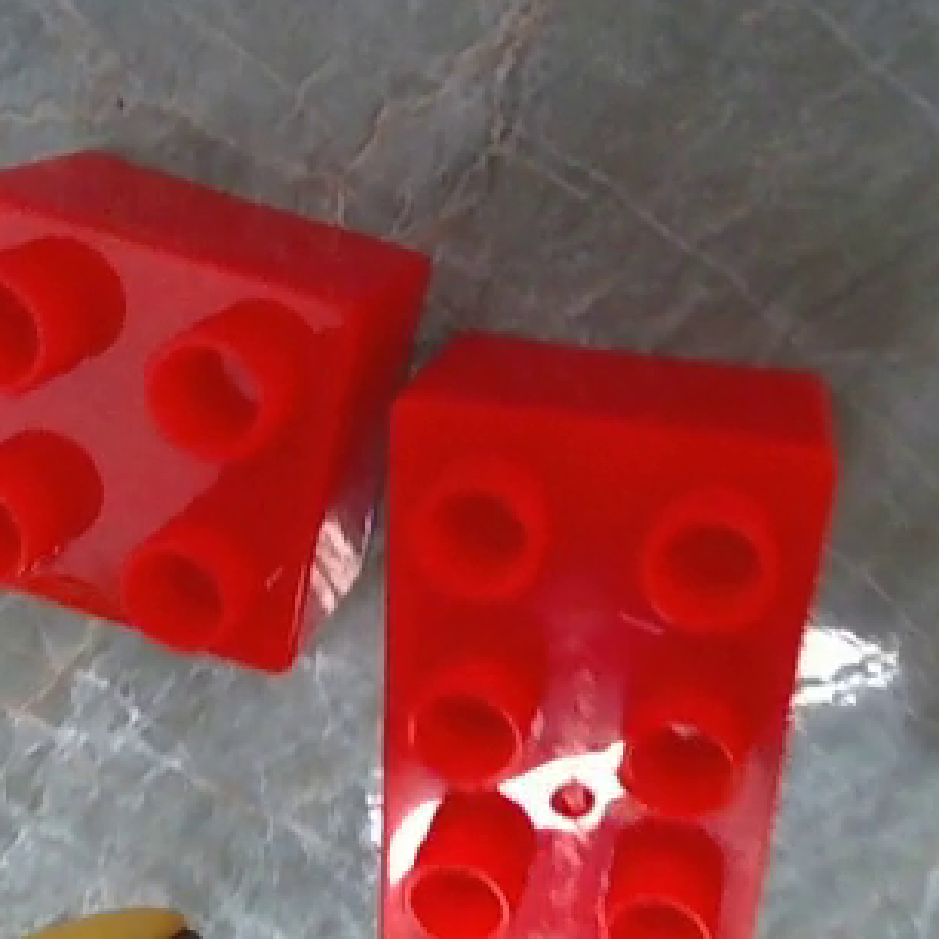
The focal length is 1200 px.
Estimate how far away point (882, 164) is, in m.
0.09
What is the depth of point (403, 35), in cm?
9.3
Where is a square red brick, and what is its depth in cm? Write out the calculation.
Pixel: (148, 418)
Opposite edges: (91, 616), (198, 184)
Size in pixels = √((198 − 91)² + (616 − 184)²) = 445 px
Actual size ≈ 3.6 cm
Depth = focal length × actual size / size in pixels = 1200 × 3.6 / 445 = 9.7 cm
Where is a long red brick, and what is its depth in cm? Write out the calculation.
Pixel: (596, 722)
Opposite edges: (385, 707), (784, 758)
Size in pixels = √((784 − 385)² + (758 − 707)²) = 402 px
Actual size ≈ 3.1 cm
Depth = focal length × actual size / size in pixels = 1200 × 3.1 / 402 = 9.3 cm
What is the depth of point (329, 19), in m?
0.09
